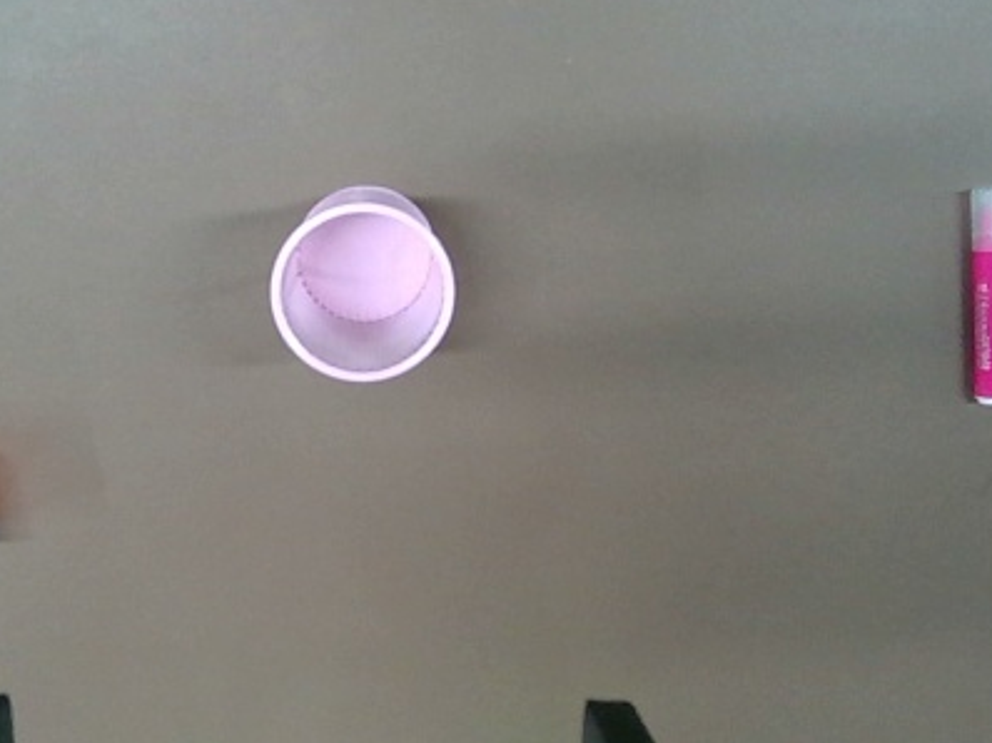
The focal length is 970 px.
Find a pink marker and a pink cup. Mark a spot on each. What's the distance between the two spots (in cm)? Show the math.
Pink marker: pixel (990, 295), depth ≈ 56.1 cm
Pink cup: pixel (362, 290), depth ≈ 56.9 cm
Offset in the image plane ≈ 36.8 cm
Depth offset = 56.9 - 56.1 = 0.8 cm
Distance = sqrt(offset in the image plane^2 + depth offset^2) = sqrt(36.8^2 + 0.8^2) = 36.8 cm
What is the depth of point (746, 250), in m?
0.56
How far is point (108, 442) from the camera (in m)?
0.61
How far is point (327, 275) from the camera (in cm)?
56.7
